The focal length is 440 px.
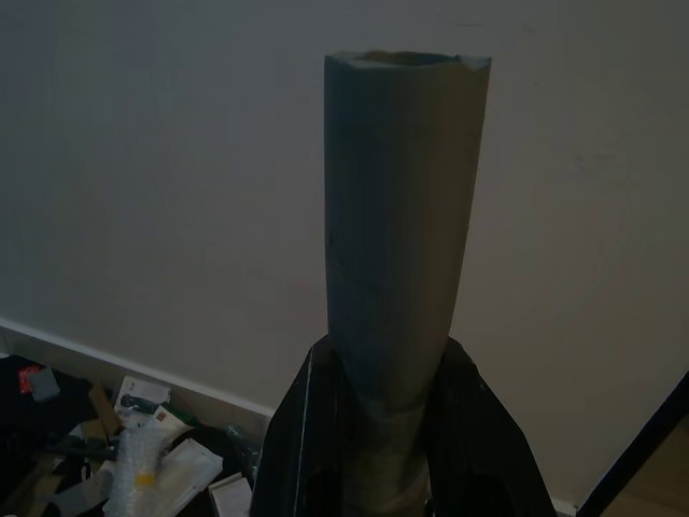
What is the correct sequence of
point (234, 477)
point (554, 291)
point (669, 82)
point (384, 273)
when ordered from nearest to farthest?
point (384, 273) → point (669, 82) → point (554, 291) → point (234, 477)

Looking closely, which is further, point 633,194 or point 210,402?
point 210,402

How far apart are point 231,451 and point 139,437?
0.157 m

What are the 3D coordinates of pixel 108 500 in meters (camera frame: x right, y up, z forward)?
(-0.355, -0.384, 0.677)

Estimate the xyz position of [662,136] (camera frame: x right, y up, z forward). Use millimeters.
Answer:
(317, 113, 425)

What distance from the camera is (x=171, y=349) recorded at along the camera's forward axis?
2.548 feet

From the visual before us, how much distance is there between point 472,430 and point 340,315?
2.7cm

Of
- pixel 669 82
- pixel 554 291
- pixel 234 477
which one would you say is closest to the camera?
pixel 669 82

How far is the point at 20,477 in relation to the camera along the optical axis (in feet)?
2.274

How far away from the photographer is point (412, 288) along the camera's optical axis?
2.65 inches

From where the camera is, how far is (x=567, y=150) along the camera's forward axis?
17.77 inches

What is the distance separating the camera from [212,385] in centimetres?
78.6

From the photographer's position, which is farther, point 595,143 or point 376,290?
point 595,143

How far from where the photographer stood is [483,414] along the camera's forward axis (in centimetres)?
7.0

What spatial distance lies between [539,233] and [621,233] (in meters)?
0.083

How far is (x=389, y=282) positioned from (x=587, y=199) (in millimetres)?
482

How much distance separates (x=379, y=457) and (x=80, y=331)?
0.900 m

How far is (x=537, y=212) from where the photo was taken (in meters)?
0.488

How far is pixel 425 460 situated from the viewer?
88 millimetres

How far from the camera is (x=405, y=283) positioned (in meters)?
0.067

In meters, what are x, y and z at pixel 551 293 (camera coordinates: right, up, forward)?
(0.258, -0.051, 0.528)

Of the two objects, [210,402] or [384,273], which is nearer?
[384,273]

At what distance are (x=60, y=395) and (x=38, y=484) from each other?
0.557 ft
